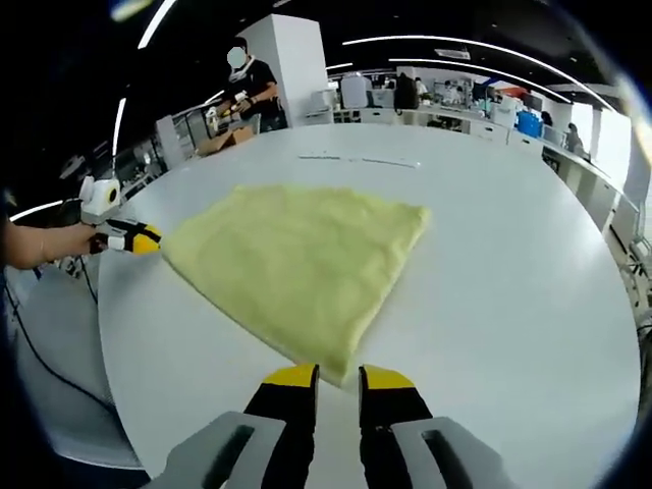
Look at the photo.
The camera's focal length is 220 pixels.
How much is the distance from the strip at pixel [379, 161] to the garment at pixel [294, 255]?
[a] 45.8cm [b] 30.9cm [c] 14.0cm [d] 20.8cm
b
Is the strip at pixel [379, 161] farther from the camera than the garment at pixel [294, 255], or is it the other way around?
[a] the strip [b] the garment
a
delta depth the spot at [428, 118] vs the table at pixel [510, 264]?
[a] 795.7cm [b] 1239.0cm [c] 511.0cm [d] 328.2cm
d
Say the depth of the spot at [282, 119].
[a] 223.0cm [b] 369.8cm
a
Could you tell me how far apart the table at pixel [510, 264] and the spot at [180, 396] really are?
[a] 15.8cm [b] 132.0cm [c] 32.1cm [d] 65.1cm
c
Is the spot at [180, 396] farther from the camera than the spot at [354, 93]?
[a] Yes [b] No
b
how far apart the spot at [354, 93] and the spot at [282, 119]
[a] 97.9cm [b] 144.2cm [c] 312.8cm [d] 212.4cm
a
